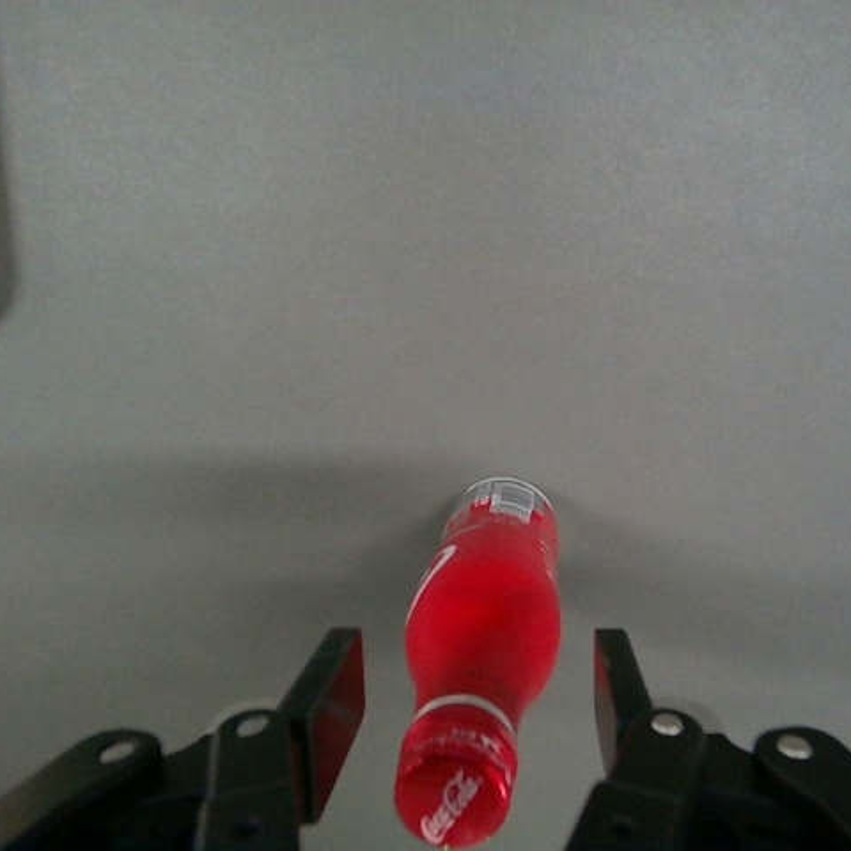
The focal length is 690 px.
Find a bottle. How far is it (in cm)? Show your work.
Position in the image: (481, 624)
Edge pixels: (407, 658), (552, 667)
Size in the image = √((552 - 407)² + (667 - 658)²) = 145 px
Real size ≈ 4.0 cm
Depth = focal length × real size / size in the image = 690 × 4.0 / 145 = 19.0 cm
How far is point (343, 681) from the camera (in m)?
0.135
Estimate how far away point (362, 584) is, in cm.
33.4
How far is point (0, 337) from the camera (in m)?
0.318
